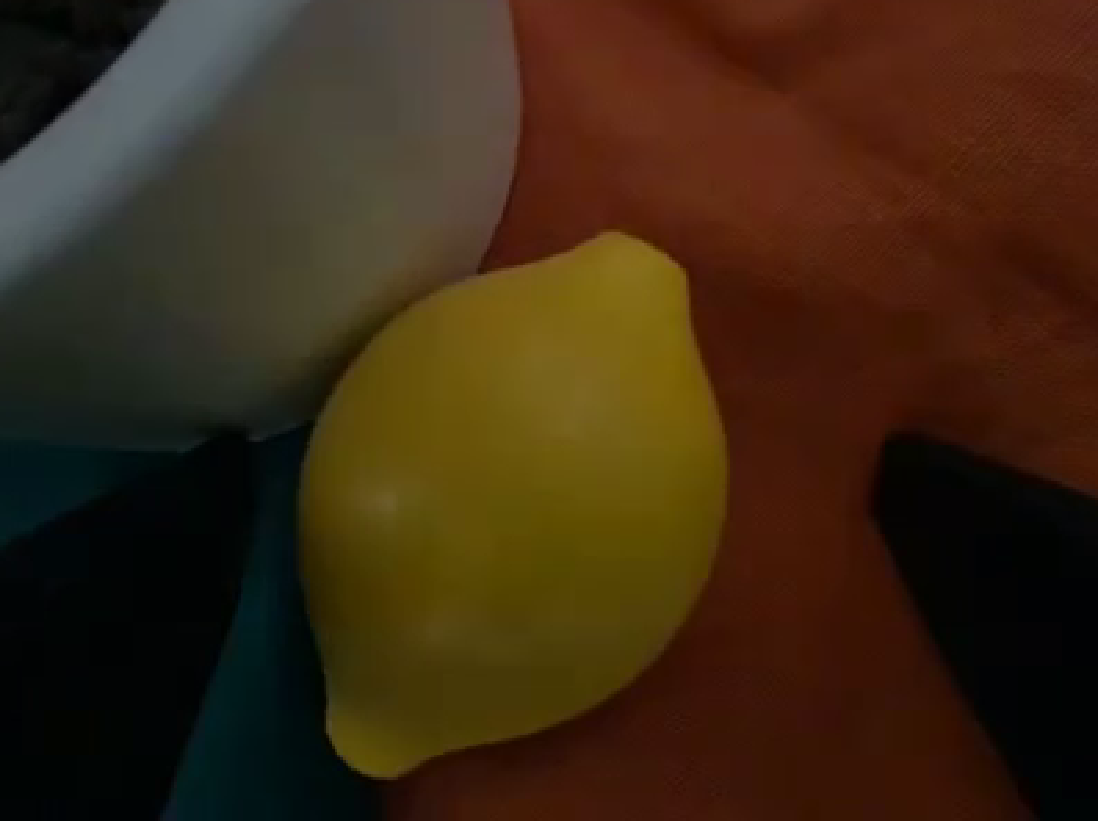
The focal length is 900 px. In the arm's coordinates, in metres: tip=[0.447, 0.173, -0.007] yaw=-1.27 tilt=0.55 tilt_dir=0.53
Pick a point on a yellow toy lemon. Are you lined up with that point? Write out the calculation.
Yellow toy lemon: at (515, 501)
Going straight down, the gripper lands at: (576, 488)
Offset right in the image ≈ -0.003 m
Offset up in the image ≈ -0.001 m
Image right, in the arm's axes = (cos(yaw), sin(yaw)) = (cos(-1.27), sin(-1.27)) = (0.296, -0.955)
Image up, in the arm's axes = (-sin(yaw), cos(yaw)) = (0.955, 0.296)
Move = offset right * image right + offset up * image up = -0.003 * (0.296, -0.955) + (-0.001) * (0.955, 0.296) = (-0.002, 0.003) m
Target = tip + move = (0.447, 0.173) + (-0.002, 0.003) = (0.445, 0.176) m
Length of the move = sqrt((-0.002)^2 + 0.003^2) = 0.004 m
Lined up (within 0.02 m)? 0.004 < 0.02, so yes
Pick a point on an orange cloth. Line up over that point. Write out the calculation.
Orange cloth: at (950, 64)
Going straight down, the gripper lands at: (576, 488)
Offset right in the image ≈ 0.042 m
Offset up in the image ≈ 0.045 m
Image right, in the arm's axes = (cos(yaw), sin(yaw)) = (cos(-1.27), sin(-1.27)) = (0.296, -0.955)
Image up, in the arm's axes = (-sin(yaw), cos(yaw)) = (0.955, 0.296)
Move = offset right * image right + offset up * image up = 0.042 * (0.296, -0.955) + 0.045 * (0.955, 0.296) = (0.055, -0.027) m
Target = tip + move = (0.447, 0.173) + (0.055, -0.027) = (0.502, 0.146) m
Length of the move = sqrt(0.055^2 + (-0.027)^2) = 0.061 m
Already lined up (within 0.02 m)? 0.061 >= 0.02, so no
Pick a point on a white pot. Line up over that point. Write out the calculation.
White pot: at (134, 297)
Going straight down, the gripper lands at: (576, 488)
Offset right in the image ≈ -0.027 m
Offset up in the image ≈ 0.012 m
Image right, in the arm's axes = (cos(yaw), sin(yaw)) = (cos(-1.27), sin(-1.27)) = (0.296, -0.955)
Image up, in the arm's axes = (-sin(yaw), cos(yaw)) = (0.955, 0.296)
Move = offset right * image right + offset up * image up = -0.027 * (0.296, -0.955) + 0.012 * (0.955, 0.296) = (0.003, 0.029) m
Target = tip + move = (0.447, 0.173) + (0.003, 0.029) = (0.450, 0.202) m
Length of the move = sqrt(0.003^2 + 0.029^2) = 0.029 m
Already lined up (within 0.02 m)? 0.029 >= 0.02, so no
